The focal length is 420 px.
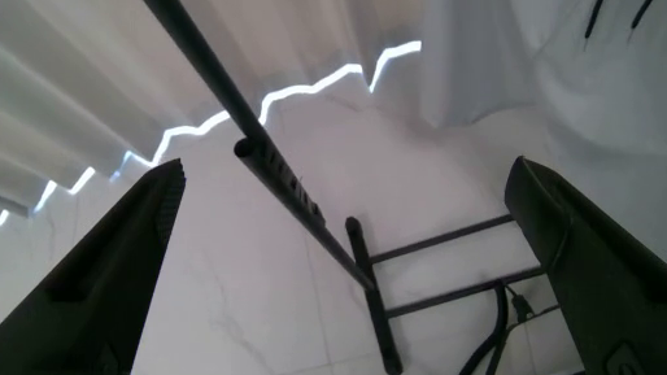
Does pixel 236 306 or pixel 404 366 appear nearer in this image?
pixel 404 366

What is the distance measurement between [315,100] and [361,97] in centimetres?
15.0

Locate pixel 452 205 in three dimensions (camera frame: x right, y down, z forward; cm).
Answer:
(31.5, 4.8, 114.7)

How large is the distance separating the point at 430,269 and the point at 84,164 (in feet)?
3.804

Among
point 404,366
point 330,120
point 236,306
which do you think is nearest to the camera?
point 404,366

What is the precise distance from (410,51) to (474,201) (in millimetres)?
543

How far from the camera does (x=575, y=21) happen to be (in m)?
0.437

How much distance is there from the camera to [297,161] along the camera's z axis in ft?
4.288

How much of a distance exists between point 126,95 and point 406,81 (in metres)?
0.867

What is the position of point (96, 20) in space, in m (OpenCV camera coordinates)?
(-0.587, -0.416, 1.008)

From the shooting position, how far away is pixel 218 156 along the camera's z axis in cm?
137.9

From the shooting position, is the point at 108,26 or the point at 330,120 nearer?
the point at 108,26

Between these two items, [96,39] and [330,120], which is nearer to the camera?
[96,39]

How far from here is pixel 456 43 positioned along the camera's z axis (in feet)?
2.030

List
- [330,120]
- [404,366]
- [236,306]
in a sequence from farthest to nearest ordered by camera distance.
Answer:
[330,120], [236,306], [404,366]

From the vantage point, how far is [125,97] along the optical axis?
4.117ft

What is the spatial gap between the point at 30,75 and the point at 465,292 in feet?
4.077

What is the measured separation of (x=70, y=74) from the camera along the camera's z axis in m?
1.104

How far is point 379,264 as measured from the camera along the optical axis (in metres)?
1.121

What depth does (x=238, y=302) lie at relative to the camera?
45.68 inches

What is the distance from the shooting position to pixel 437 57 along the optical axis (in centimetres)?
65.1

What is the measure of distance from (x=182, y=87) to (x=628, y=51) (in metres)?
1.161

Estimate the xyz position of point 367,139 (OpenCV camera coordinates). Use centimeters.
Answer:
(10.2, -14.5, 128.7)
